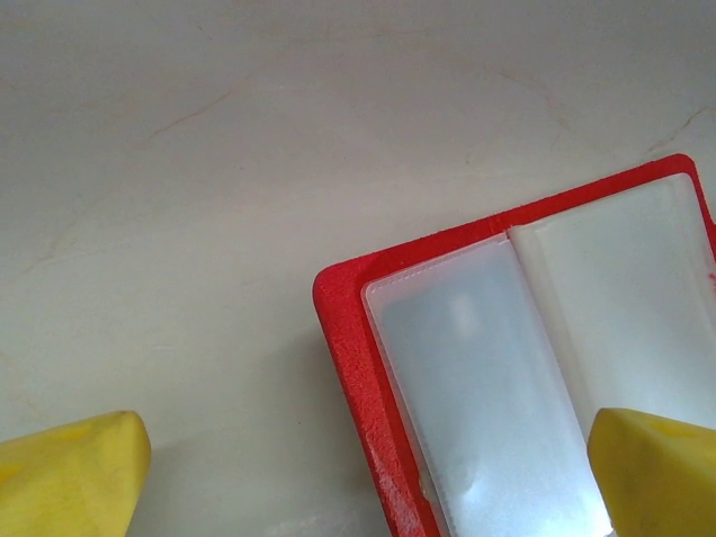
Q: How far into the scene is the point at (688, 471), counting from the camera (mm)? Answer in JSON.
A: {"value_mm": 66}
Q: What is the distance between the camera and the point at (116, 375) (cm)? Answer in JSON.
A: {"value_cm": 11.2}
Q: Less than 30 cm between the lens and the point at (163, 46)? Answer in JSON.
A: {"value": true}
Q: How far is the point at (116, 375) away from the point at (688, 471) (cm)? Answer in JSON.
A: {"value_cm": 12.0}
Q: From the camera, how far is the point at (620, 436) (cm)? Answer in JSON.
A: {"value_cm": 8.3}
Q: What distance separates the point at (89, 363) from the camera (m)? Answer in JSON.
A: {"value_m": 0.111}
